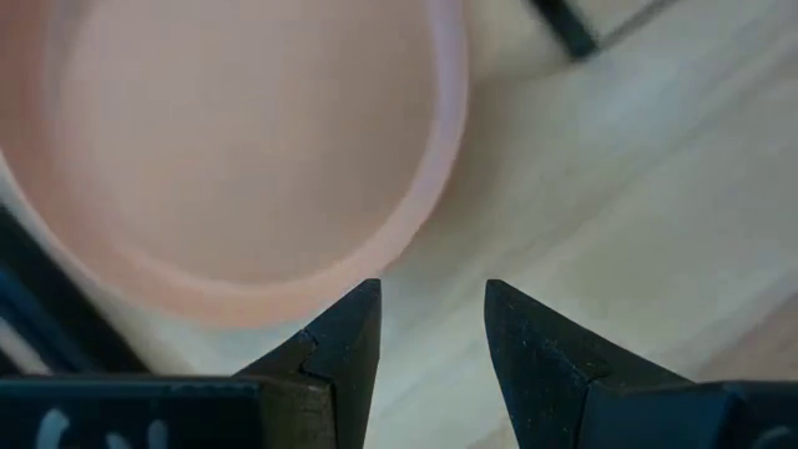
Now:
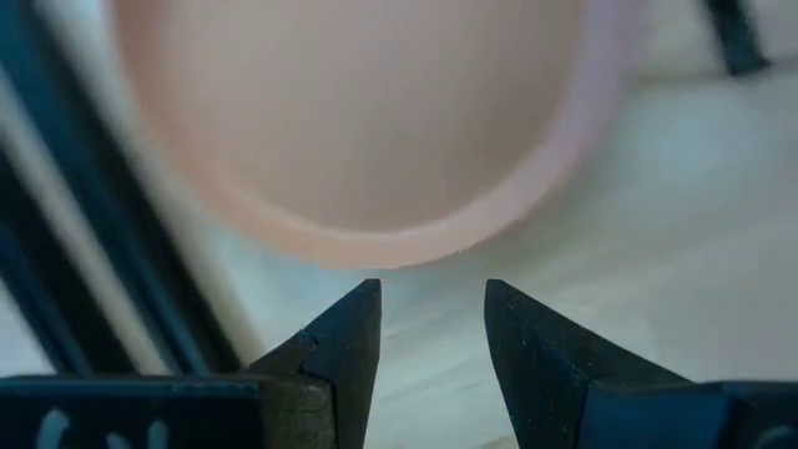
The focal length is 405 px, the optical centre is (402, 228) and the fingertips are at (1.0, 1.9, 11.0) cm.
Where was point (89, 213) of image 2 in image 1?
[15, 325]
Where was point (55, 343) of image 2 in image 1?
out of view
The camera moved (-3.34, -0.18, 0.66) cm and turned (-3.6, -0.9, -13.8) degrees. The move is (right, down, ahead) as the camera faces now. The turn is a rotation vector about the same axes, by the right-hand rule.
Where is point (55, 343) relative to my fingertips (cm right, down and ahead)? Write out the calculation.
In image 1: out of view, so can't triangulate
Depth by eye ≈ 18.4 cm
Right of the camera ≈ -16.0 cm
Down from the camera ≈ 5.3 cm
From the fingertips = (right, down, depth) - fingertips = (-16.0, 5.3, 18.4) - (1.0, 1.9, 11.0) = (-17.0, 3.4, 7.4) cm
Would closing now pinch that exact spot? no
